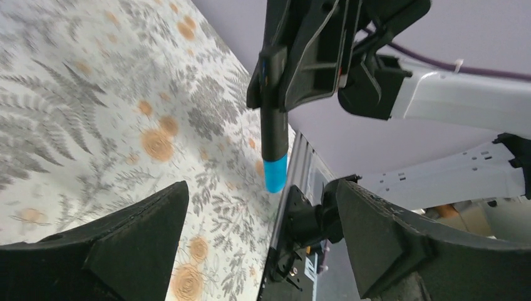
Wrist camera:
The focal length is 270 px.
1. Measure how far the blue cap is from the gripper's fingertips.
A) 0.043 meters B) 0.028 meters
A) 0.043 meters
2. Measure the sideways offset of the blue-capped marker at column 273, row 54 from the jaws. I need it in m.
0.006 meters right
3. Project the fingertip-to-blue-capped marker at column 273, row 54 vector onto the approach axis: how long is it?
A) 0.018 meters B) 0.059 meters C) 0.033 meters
B) 0.059 meters
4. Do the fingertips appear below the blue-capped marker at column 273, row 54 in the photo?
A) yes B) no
A) yes
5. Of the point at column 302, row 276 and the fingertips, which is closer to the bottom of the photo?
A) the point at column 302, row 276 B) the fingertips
A) the point at column 302, row 276
